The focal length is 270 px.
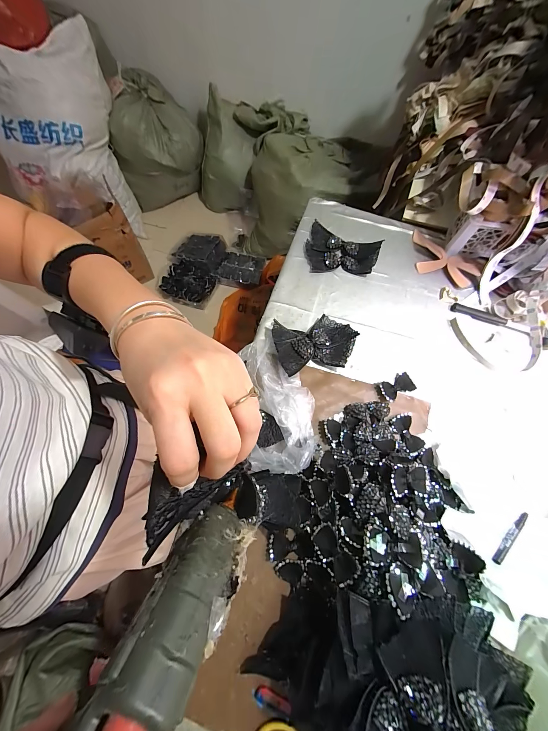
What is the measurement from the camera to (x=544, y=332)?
0.684 meters

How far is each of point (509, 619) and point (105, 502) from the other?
2.428ft

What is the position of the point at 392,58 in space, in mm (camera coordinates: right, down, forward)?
(505, -1305, 1147)

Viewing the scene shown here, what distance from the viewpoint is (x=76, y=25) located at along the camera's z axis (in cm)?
105.0

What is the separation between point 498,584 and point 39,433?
2.455 feet

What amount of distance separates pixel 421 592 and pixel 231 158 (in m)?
1.804

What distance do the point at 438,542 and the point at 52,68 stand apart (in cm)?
193.6

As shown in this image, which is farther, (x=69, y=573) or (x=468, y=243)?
(x=468, y=243)

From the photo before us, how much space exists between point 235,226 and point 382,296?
4.181 feet

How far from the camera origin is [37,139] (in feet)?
3.770

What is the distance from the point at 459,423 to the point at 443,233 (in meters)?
0.559

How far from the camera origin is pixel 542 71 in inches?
26.65

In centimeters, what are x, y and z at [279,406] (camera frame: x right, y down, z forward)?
(1.3, 9.0, 59.2)

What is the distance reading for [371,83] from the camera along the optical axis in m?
1.275

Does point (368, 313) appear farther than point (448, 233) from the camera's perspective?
No

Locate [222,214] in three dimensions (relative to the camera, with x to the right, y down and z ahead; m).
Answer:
(-0.321, -0.937, 1.678)

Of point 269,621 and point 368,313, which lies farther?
point 368,313

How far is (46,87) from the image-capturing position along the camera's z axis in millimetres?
1033

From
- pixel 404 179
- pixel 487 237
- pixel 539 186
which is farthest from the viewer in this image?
pixel 404 179

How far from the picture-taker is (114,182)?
1.365 meters

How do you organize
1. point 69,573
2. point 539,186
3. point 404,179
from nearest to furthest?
point 69,573 < point 539,186 < point 404,179

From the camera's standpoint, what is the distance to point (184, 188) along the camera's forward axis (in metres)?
1.608

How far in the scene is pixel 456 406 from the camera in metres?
0.653
